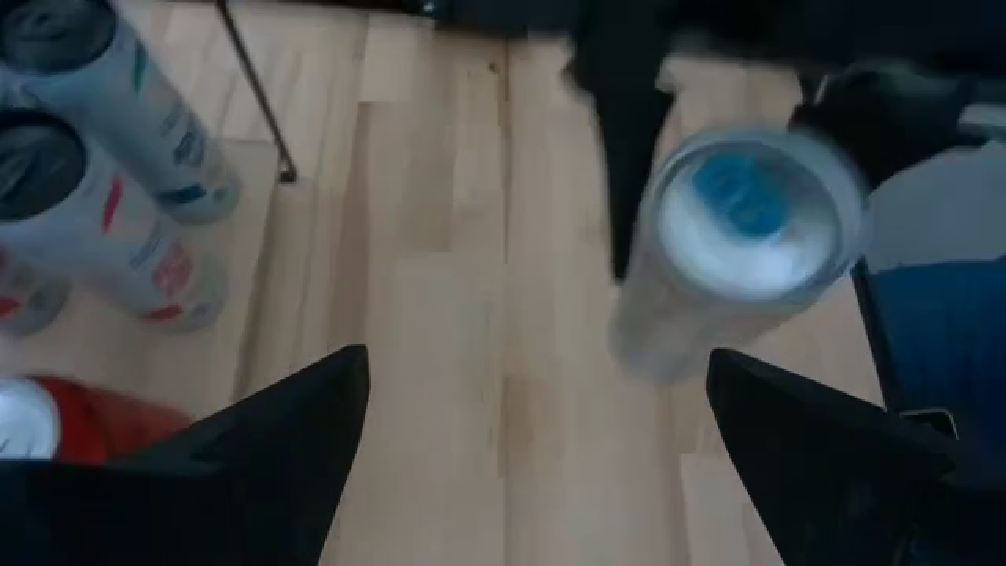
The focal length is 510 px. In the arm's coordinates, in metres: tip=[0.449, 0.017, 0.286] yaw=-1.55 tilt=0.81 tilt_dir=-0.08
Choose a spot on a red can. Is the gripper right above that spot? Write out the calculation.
Red can: at (71, 423)
Spot straight below the gripper: (479, 489)
Gap right in the picture ≈ -0.177 m
Gap up in the picture ≈ 0.010 m
Picture right, in the arm's axes = (cos(yaw), sin(yaw)) = (cos(-1.55), sin(-1.55)) = (0.021, -1.000)
Picture up, in the arm's axes = (-sin(yaw), cos(yaw)) = (1.000, 0.021)
Move = gap right · picture right + gap up · picture up = -0.177 · (0.021, -1.000) + 0.010 · (1.000, 0.021) = (0.006, 0.177) m
Goal = tip + move = (0.449, 0.017) + (0.006, 0.177) = (0.455, 0.194) m
Distance to move = √(0.006² + 0.177²) = 0.177 m
Lined up (within 0.02 m)? 0.177 ≥ 0.02, so no
